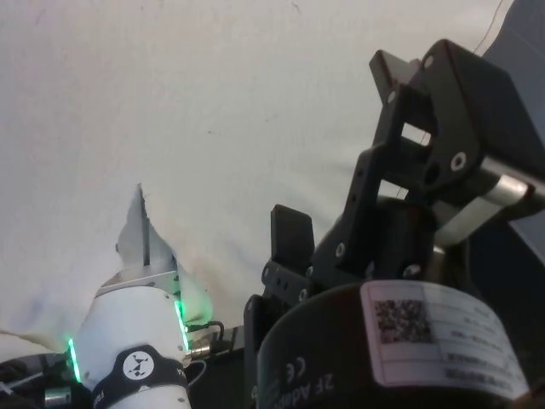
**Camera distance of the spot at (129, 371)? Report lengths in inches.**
I'd say 25.1 in.

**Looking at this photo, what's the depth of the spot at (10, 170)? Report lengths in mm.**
Roughly 514 mm.

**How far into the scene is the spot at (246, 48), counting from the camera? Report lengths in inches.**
It's 20.1 in away.

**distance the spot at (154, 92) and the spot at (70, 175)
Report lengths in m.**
Best guess: 0.130 m.

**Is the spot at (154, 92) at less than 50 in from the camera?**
yes

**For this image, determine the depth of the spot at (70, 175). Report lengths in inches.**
Roughly 21.5 in.

